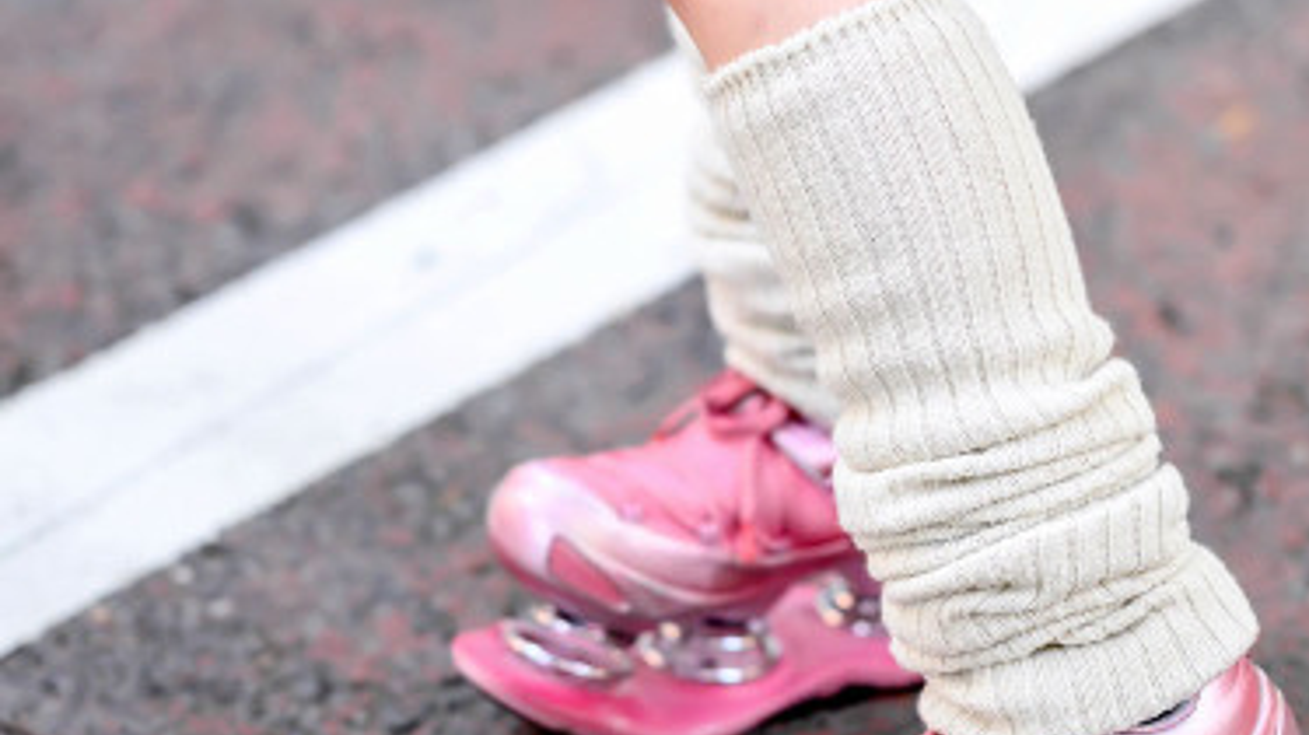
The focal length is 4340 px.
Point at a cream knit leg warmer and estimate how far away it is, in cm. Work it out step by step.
Location: (971, 383)
Endpoints: (831, 19), (1111, 726)
Apparent size = √((1111 - 831)² + (726 - 19)²) = 760 px
Actual size ≈ 28.8 cm
Distance from the camera = focal length · actual size / apparent size = 4340 · 28.8 / 760 = 164.5 cm
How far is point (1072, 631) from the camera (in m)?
1.65
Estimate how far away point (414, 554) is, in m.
2.09
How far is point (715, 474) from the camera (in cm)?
193.8
